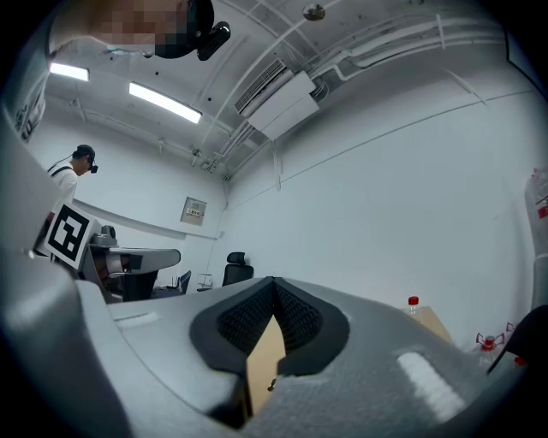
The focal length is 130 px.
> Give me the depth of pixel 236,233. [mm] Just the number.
2130
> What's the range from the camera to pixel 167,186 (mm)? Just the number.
2043
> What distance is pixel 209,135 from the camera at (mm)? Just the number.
2003
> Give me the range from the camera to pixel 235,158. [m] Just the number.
2.499
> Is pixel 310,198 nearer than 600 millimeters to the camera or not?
no
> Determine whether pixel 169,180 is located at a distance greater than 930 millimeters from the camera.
yes
